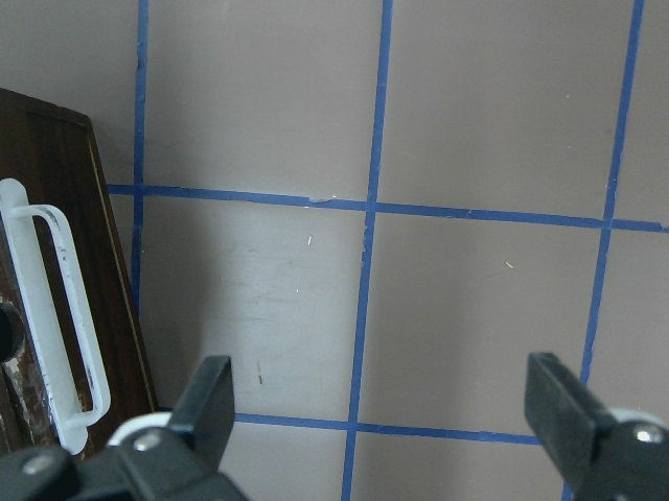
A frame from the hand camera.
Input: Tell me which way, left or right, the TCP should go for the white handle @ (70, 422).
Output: Left
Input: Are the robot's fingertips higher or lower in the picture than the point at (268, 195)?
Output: Lower
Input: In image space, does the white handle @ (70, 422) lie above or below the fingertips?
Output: Below
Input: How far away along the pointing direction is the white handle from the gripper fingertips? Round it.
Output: About 0.17 metres
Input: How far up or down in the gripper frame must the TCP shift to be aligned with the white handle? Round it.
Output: 0.12 metres down
